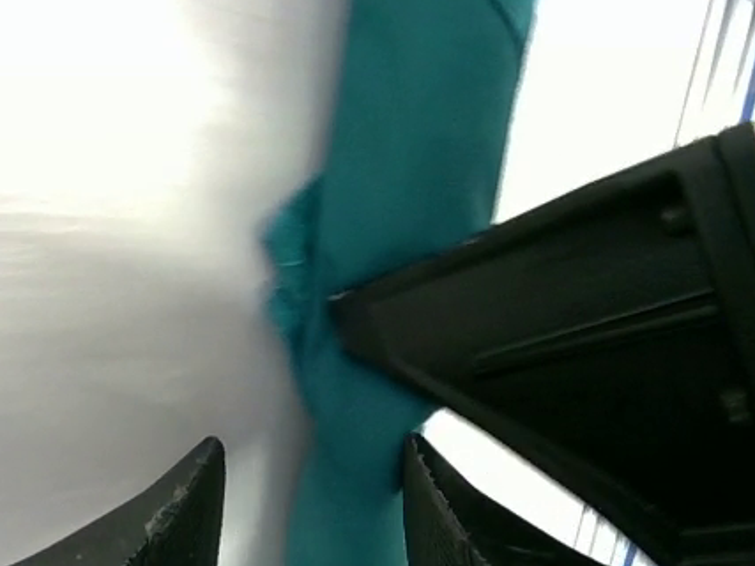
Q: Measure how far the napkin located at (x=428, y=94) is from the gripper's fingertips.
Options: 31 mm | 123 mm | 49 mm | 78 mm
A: 78 mm
